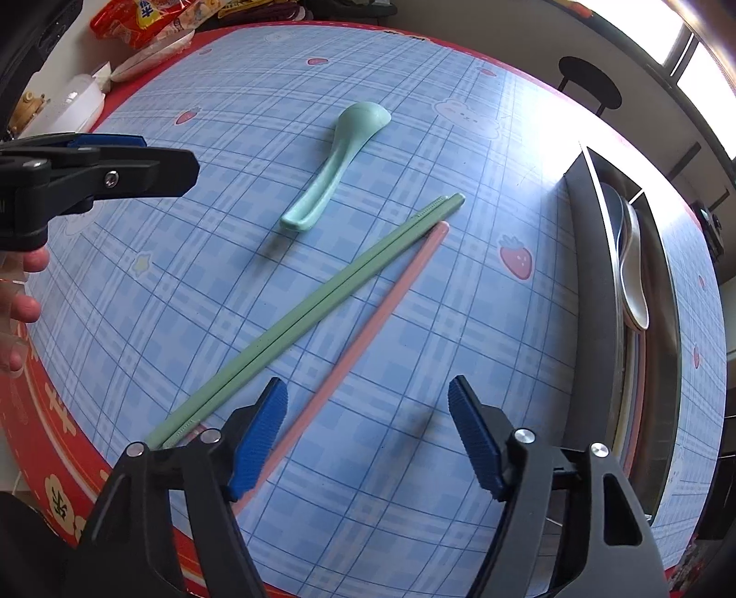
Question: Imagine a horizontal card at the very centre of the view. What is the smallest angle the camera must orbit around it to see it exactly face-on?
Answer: approximately 21°

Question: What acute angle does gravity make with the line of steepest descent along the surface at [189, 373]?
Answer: approximately 90°

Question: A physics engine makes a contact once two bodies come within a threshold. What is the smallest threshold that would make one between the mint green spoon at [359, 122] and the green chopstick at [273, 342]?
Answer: approximately 2.5 cm

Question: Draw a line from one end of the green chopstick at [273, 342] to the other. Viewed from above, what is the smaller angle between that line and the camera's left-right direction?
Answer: approximately 42°

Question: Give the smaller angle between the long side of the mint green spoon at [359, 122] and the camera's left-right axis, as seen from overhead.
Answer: approximately 66°

